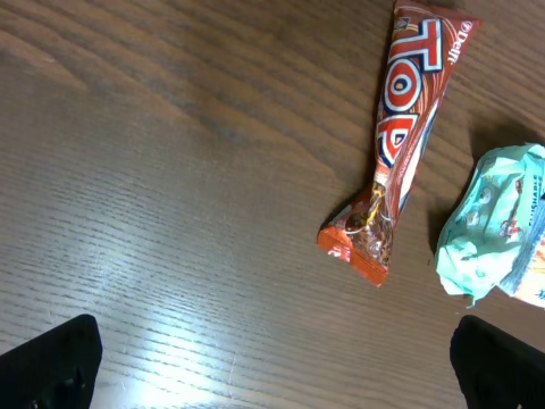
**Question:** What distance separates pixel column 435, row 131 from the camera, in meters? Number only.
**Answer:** 0.258

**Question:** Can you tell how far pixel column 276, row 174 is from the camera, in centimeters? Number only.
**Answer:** 24.5

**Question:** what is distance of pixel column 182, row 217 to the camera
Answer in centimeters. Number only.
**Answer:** 24.0

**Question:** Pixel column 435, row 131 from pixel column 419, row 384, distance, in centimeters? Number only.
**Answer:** 20.5

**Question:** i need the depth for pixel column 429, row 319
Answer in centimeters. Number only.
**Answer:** 28.9

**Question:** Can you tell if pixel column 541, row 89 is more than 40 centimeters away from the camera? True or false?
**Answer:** False.

